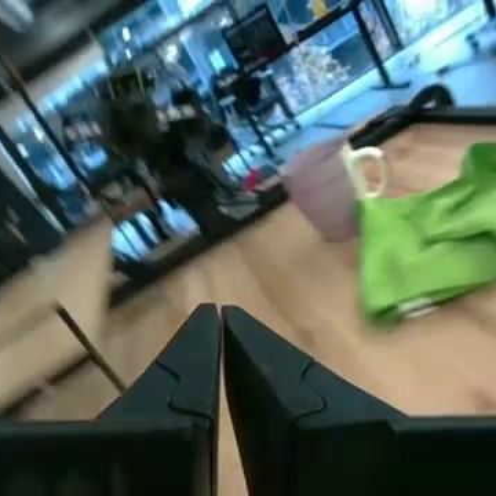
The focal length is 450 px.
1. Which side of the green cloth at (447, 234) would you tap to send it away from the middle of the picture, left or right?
Left
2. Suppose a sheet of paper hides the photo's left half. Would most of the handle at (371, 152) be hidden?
No
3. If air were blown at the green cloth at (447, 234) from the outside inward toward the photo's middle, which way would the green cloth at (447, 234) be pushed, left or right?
Left
